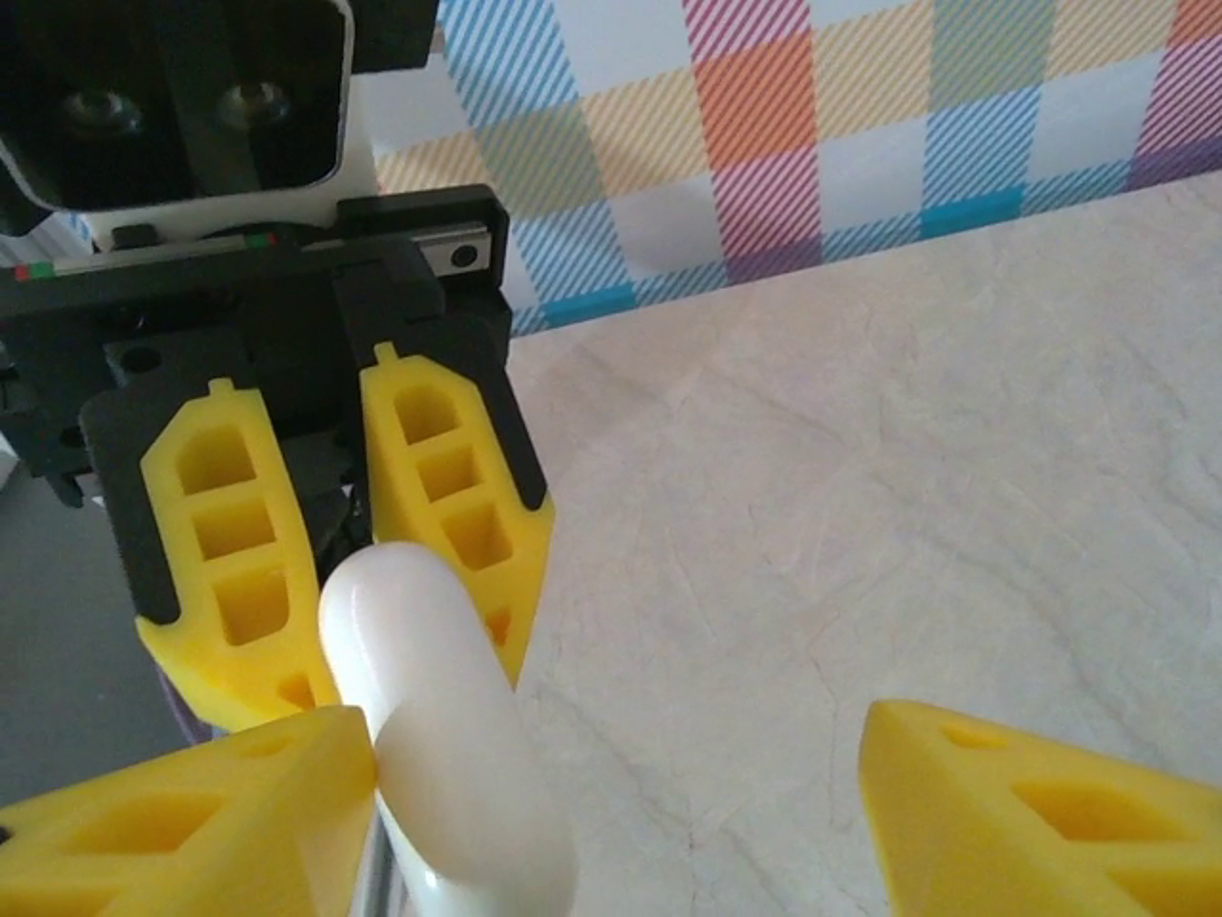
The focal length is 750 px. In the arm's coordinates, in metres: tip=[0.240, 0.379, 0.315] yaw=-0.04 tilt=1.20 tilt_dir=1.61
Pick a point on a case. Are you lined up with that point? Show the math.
Case: at (443, 746)
Spot straight below the gripper: below the picture
Offset right in the picture ≈ -0.021 m
Offset up in the picture ≈ 0.000 m
Picture right, in the arm's axes = (cos(yaw), sin(yaw)) = (cos(-0.04), sin(-0.04)) = (0.999, -0.040)
Picture up, in the arm's axes = (-sin(yaw), cos(yaw)) = (0.040, 0.999)
Move = offset right × picture right + offset up × picture up = -0.021 × (0.999, -0.040) + 0.000 × (0.040, 0.999) = (-0.021, 0.001) m
New position = tip + move = (0.240, 0.379) + (-0.021, 0.001) = (0.219, 0.380) m
Distance to move = √((-0.021)² + 0.001²) = 0.021 m
Lined up (within 0.02 m)? 0.021 ≥ 0.02, so no
